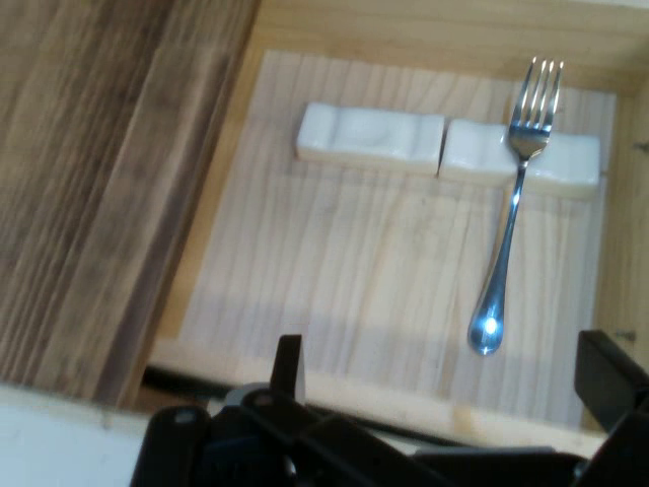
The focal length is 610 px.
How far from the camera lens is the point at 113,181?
354 mm

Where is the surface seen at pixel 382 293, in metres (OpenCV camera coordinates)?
(0.040, 0.036, 0.427)

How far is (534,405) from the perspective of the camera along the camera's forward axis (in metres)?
0.39

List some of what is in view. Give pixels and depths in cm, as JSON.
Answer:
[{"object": "fork", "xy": [512, 204], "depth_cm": 42.7}, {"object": "drawer", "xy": [232, 204], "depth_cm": 46.3}]

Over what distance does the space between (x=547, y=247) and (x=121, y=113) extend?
292 millimetres

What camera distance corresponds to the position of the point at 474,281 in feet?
1.39

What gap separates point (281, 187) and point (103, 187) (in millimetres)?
145

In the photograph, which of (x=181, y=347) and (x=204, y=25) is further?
(x=204, y=25)

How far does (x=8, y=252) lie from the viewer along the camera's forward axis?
0.35 metres

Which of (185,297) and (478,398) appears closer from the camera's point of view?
(478,398)

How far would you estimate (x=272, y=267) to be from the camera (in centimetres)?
44.2

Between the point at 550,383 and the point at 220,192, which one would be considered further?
the point at 220,192

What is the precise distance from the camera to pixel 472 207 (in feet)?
1.45

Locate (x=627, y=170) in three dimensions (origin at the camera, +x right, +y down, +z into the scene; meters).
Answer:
(0.205, -0.049, 0.421)

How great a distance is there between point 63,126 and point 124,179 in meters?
0.06

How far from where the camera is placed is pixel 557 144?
430mm

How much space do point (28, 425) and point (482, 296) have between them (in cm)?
33.8

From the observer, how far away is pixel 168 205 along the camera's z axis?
1.132 ft
